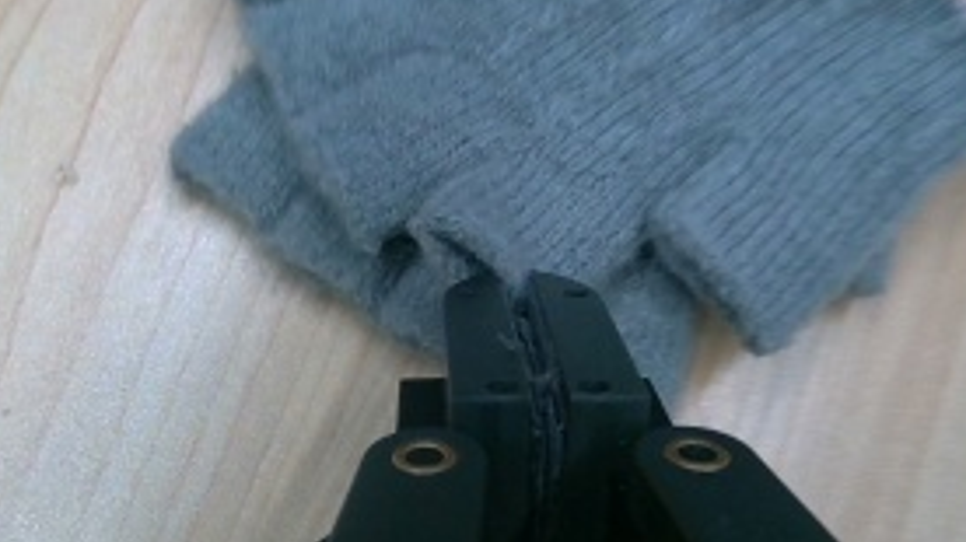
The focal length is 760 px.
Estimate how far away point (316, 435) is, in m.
0.12
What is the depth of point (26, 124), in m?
0.13
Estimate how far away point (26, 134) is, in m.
0.13
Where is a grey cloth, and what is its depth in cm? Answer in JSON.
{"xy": [659, 117], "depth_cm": 11.6}
